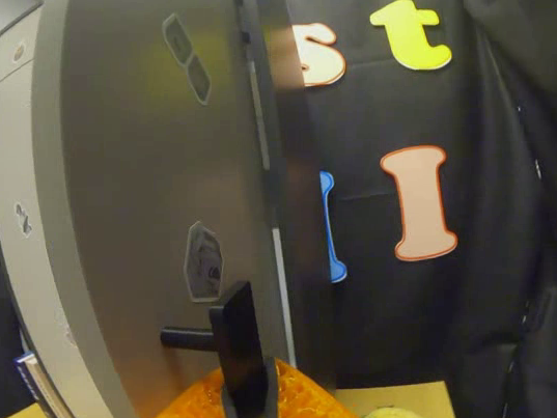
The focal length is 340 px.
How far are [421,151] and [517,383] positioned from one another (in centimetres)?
76.6

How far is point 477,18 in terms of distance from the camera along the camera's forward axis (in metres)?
0.630

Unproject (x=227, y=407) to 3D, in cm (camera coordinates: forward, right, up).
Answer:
(9.2, -1.6, -7.4)

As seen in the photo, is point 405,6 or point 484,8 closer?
point 484,8

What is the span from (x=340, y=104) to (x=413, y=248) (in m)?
0.432

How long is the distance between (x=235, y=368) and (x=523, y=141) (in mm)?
853

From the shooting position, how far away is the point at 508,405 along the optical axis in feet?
2.060

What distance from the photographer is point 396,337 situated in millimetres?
795

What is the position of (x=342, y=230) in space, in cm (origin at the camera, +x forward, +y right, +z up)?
(78.6, 15.5, -5.8)

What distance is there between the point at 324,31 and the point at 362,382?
1.096 m

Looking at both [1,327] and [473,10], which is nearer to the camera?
[473,10]

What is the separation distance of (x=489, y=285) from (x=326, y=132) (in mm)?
618

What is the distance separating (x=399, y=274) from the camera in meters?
0.776

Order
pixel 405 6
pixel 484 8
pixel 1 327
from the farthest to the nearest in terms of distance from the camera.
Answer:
pixel 1 327, pixel 405 6, pixel 484 8

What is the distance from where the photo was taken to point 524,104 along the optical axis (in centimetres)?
57.9

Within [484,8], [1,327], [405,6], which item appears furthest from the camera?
[1,327]

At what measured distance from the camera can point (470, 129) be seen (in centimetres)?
71.4

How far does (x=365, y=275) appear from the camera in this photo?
2.589 ft

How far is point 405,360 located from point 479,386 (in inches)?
11.05

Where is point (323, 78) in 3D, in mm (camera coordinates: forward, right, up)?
(755, 113, 363)

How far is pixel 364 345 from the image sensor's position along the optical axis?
2.661ft

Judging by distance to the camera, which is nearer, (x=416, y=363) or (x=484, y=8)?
(x=484, y=8)

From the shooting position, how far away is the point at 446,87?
2.347 ft
